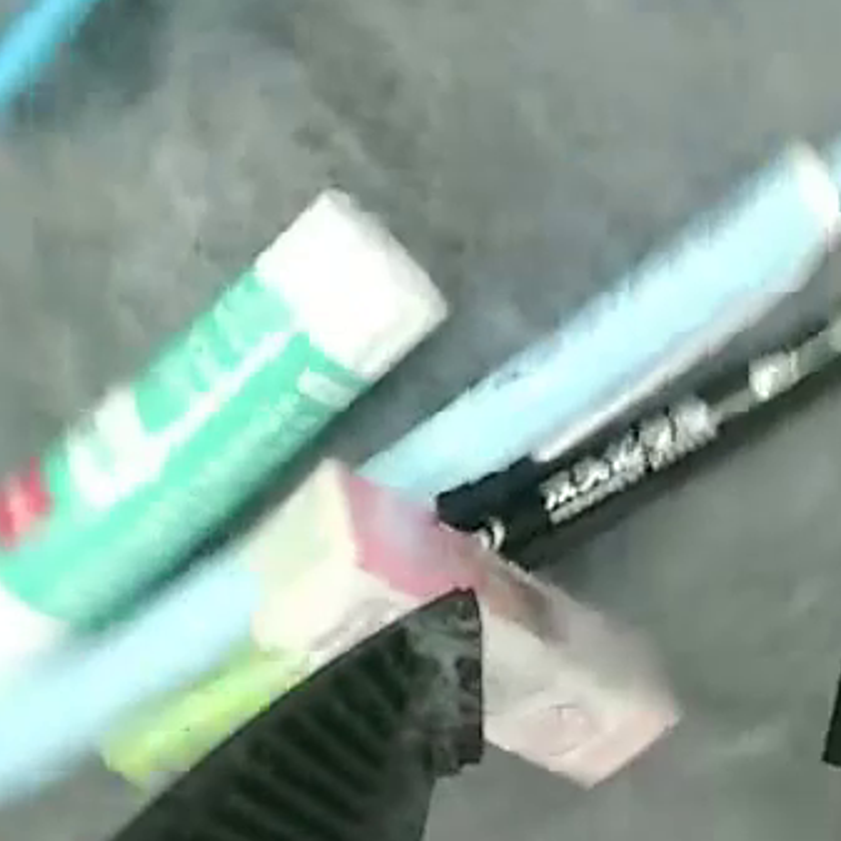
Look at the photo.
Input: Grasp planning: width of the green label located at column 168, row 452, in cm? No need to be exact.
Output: 2 centimetres.
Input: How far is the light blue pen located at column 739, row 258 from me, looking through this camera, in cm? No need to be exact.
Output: 14 centimetres.
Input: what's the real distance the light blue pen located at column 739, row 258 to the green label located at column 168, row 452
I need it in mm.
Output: 73 millimetres.
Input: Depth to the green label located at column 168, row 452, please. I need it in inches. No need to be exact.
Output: 5 inches.
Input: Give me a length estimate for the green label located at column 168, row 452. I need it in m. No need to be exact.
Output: 0.05 metres.
